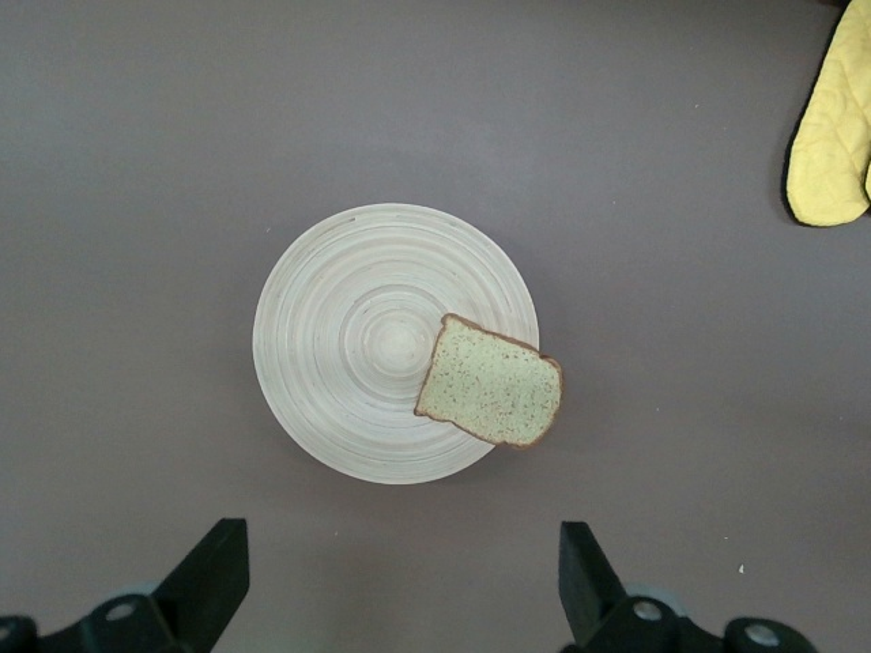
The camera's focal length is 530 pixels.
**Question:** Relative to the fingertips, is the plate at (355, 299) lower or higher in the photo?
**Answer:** Higher

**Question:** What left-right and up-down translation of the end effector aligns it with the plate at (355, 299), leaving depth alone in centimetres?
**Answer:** Left by 8.1 centimetres, then up by 6.2 centimetres

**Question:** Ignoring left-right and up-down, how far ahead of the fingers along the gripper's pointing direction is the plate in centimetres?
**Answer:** Approx. 41.2 centimetres

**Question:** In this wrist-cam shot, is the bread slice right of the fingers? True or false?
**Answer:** True

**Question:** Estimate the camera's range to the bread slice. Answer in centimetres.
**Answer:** Approx. 54.4 centimetres

